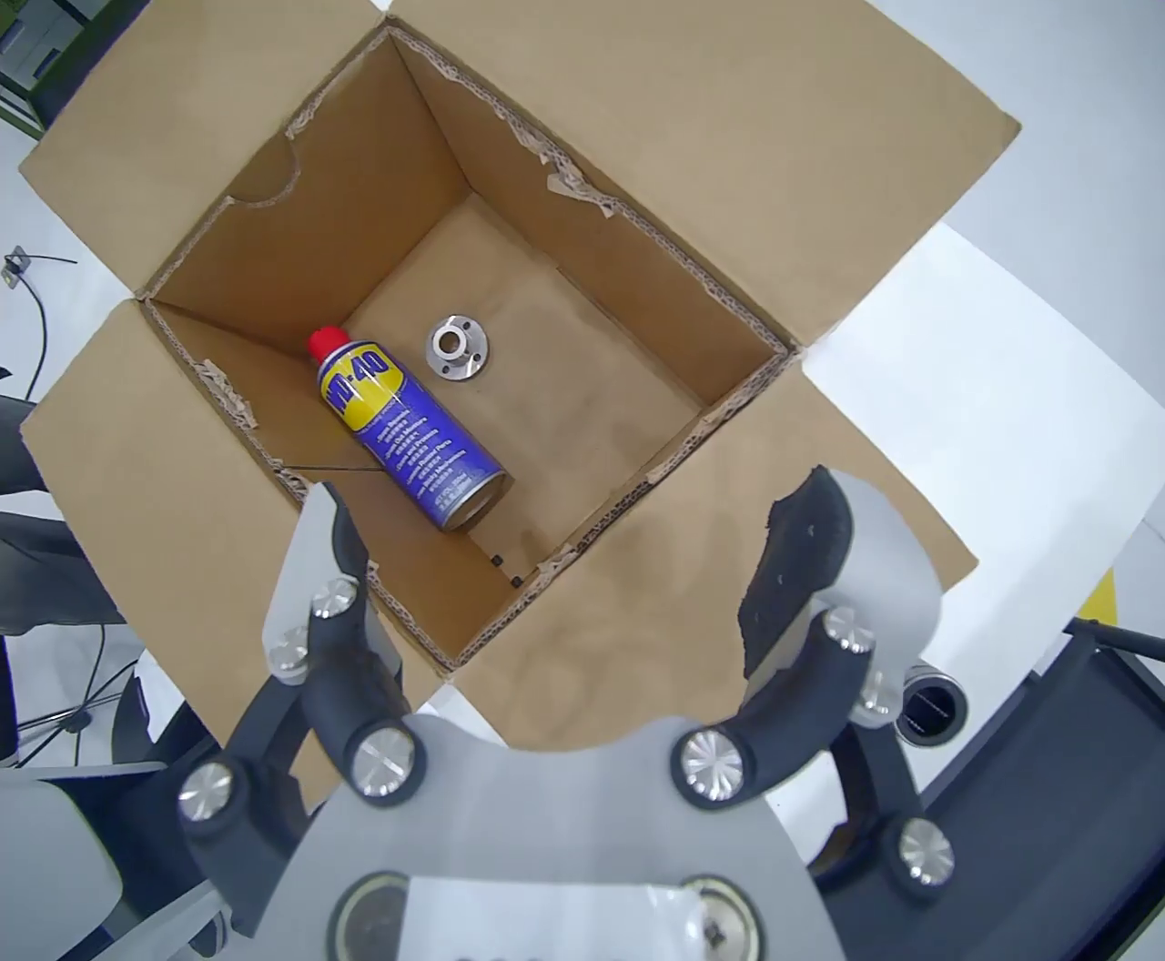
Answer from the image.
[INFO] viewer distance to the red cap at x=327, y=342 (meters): 0.349
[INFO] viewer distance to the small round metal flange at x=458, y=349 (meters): 0.381
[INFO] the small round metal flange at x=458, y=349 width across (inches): 2.3
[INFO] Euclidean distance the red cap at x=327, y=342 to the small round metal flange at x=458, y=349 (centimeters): 10.5
